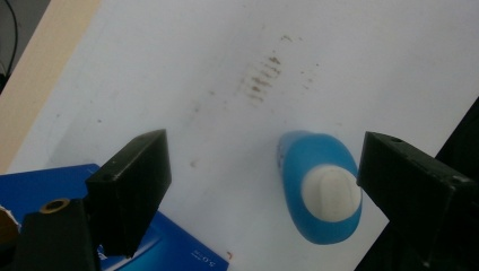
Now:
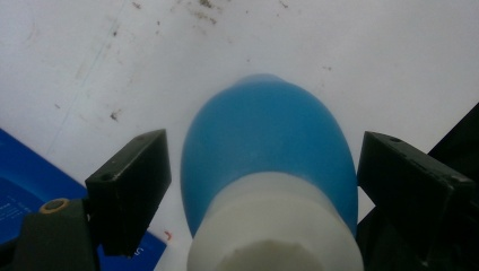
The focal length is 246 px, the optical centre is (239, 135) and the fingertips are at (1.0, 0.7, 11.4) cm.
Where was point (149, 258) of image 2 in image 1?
[219, 270]
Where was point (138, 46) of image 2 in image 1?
[211, 117]
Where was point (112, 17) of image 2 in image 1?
[195, 100]
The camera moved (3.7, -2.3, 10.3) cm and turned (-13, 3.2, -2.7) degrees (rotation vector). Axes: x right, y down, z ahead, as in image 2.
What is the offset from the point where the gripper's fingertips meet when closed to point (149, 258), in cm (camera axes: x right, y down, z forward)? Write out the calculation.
In image 1: (219, 270)
Lens distortion: small
Corrected for the turn = (219, 270) rotated by (13, -3.2, 2.7) degrees = (203, 204)
Disparity in x = 203 - 149 = 54 px
Pixels from centre = 203 - 239 = -36 px
Depth = (focal length × move right - pixels from centre × move ahead) / disparity = (246 × 3.7 - (-36) × 10.3) / 54 = (910.2 - (-370.8)) / 54 = 1281 / 54 = 23.7 cm
Right of the camera = (x - centre x) × depth / focal length = (149 - 239) × 23.7 / 246 = -8.7 cm
Down from the camera = (y - centre y) × depth / focal length = (258 - 135) × 23.7 / 246 = 11.8 cm
Offset = (right, down, depth) - fingertips = (-8.7, 11.8, 23.7) - (1.0, 0.7, 11.4) = (-9.7, 11.1, 12.3) cm
Between the fingers? no
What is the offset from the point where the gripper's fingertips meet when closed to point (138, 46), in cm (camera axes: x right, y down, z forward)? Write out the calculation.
In image 1: (211, 117)
Lens distortion: small
Corrected for the turn = (211, 117) rotated by (13, -3.2, 2.7) degrees = (198, 57)
Disparity in x = 198 - 138 = 60 px
Pixels from centre = 198 - 239 = -41 px
Depth = (focal length × move right - pixels from centre × move ahead) / disparity = (246 × 3.7 - (-41) × 10.3) / 60 = (910.2 - (-422.3)) / 60 = 1332.5 / 60 = 22.2 cm
Right of the camera = (x - centre x) × depth / focal length = (138 - 239) × 22.2 / 246 = -9.1 cm
Down from the camera = (y - centre y) × depth / focal length = (46 - 135) × 22.2 / 246 = -8.0 cm
Offset = (right, down, depth) - fingertips = (-9.1, -8.0, 22.2) - (1.0, 0.7, 11.4) = (-10.1, -8.7, 10.8) cm
Between the fingers? no
